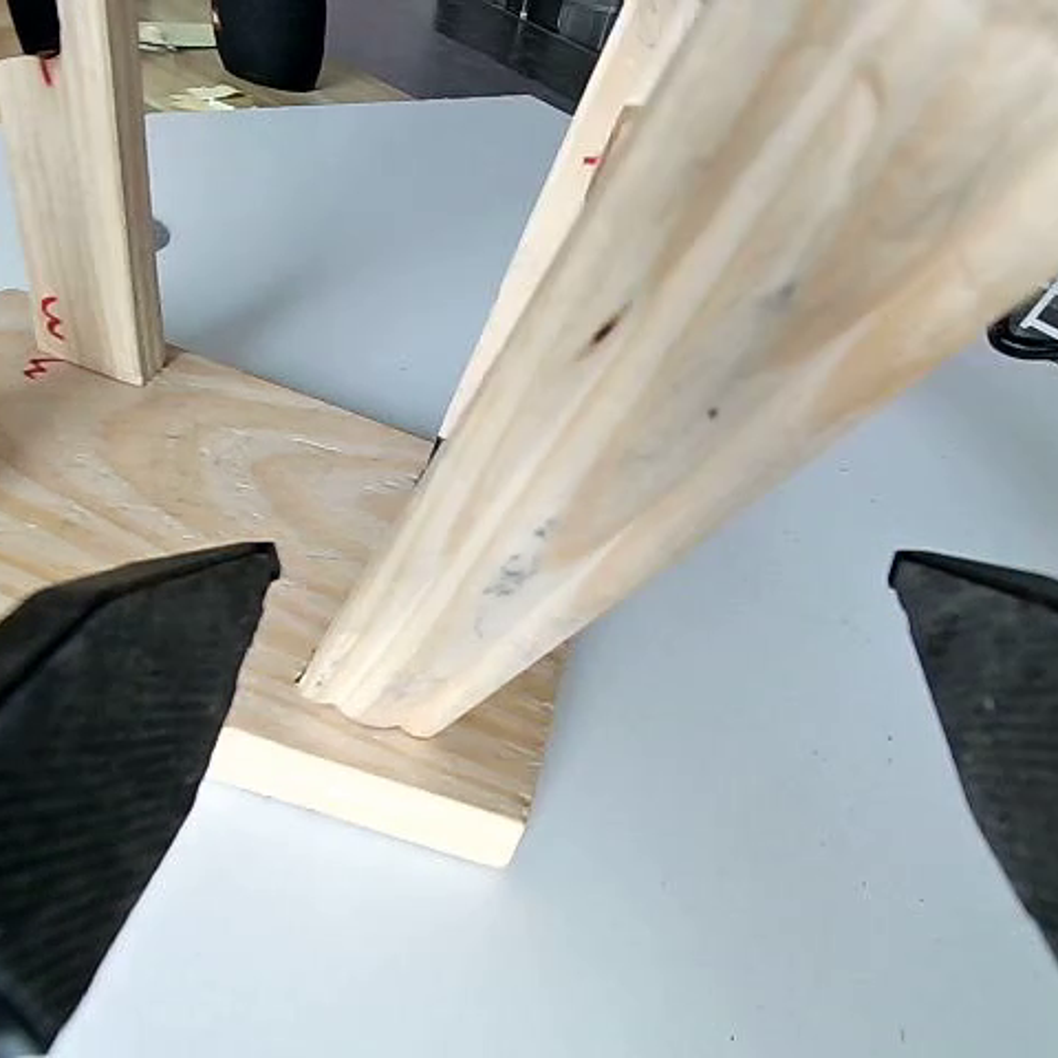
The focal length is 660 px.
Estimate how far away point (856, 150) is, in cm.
7.1
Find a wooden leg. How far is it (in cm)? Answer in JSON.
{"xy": [71, 109], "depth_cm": 19.1}
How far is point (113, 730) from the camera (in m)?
0.066
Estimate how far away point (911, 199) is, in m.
0.073
